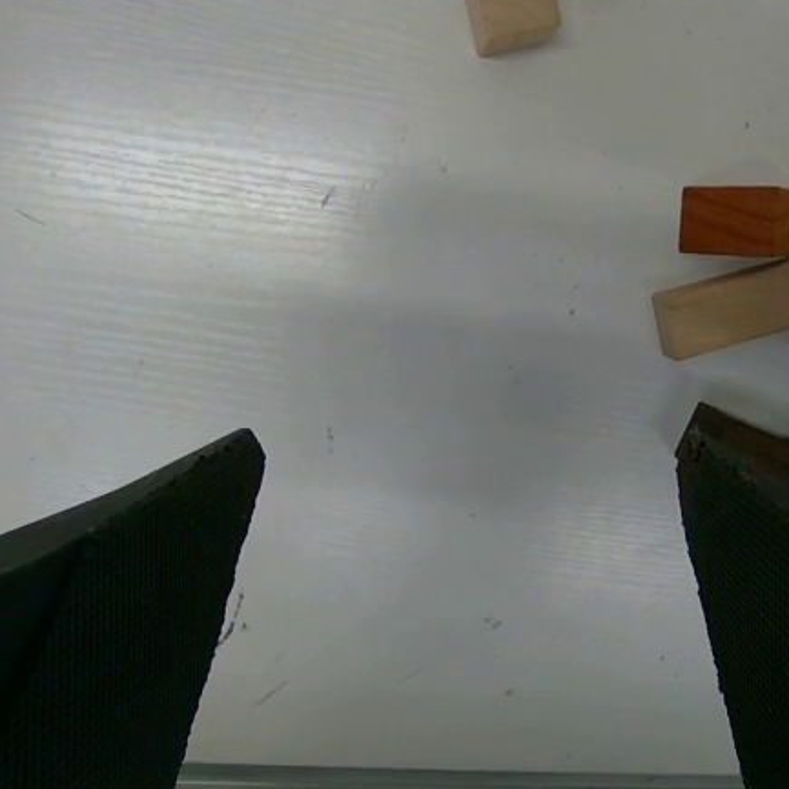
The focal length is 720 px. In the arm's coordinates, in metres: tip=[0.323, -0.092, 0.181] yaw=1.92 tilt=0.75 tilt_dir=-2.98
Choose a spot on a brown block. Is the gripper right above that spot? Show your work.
Brown block: at (755, 223)
Going straight down, the gripper lands at: (413, 343)
Offset right in the picture ≈ 0.143 m
Offset up in the picture ≈ 0.053 m
Picture right, in the arm's axes = (cos(yaw), sin(yaw)) = (cos(1.92), sin(1.92)) = (-0.342, 0.940)
Picture up, in the arm's axes = (-sin(yaw), cos(yaw)) = (-0.940, -0.342)
Move = offset right · picture right + offset up · picture up = 0.143 · (-0.342, 0.940) + 0.053 · (-0.940, -0.342) = (-0.099, 0.116) m
Target = tip + move = (0.323, -0.092) + (-0.099, 0.116) = (0.224, 0.024) m
Length of the move = √((-0.099)² + 0.116²) = 0.153 m
Lined up (within 0.02 m)? 0.153 ≥ 0.02, so no
